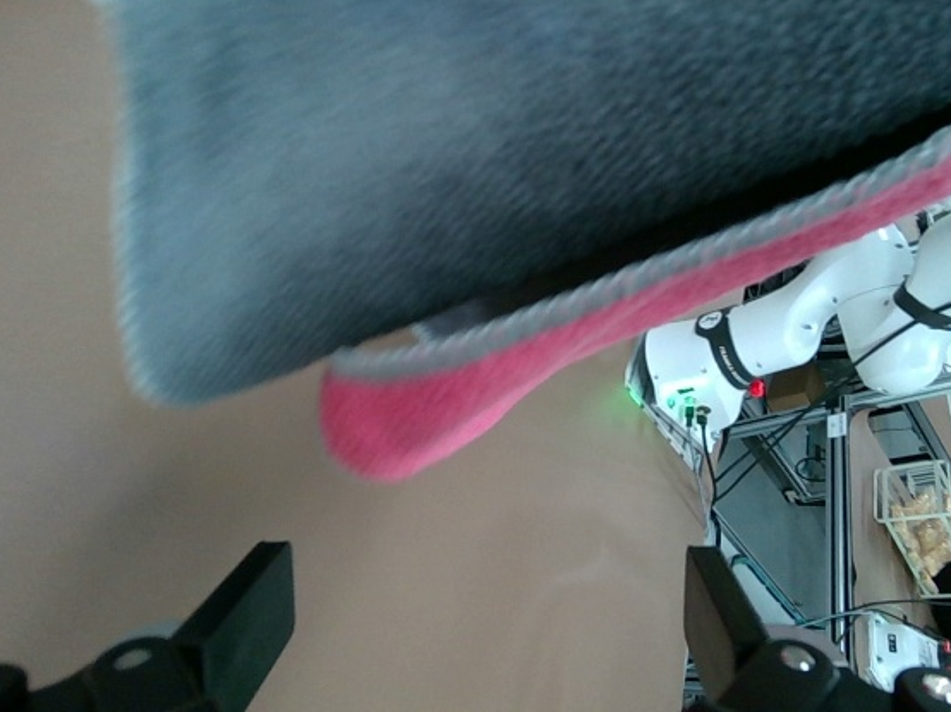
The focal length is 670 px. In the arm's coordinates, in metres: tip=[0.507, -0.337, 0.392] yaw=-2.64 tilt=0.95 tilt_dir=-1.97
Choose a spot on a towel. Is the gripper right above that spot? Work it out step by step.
Towel: pixel (495, 146)
Where the gripper would land: (45, 602)
Offset right in the picture: about -0.045 m, ignoring height (the point only appears right of the landing spot because of the viewpoint)
Offset up in the picture: about 0.076 m
Picture right, in the arm's axes = (cos(yaw), sin(yaw)) = (cos(-2.64), sin(-2.64)) = (-0.877, -0.481)
Picture up, in the arm's axes = (-sin(yaw), cos(yaw)) = (0.481, -0.877)
Move = offset right * picture right + offset up * picture up = -0.045 * (-0.877, -0.481) + 0.076 * (0.481, -0.877) = (0.076, -0.045) m
Goal = tip + move = (0.507, -0.337) + (0.076, -0.045) = (0.583, -0.382) m
Length of the move = sqrt(0.076^2 + (-0.045)^2) = 0.088 m
Lined up (within 0.02 m)? 0.088 >= 0.02, so no
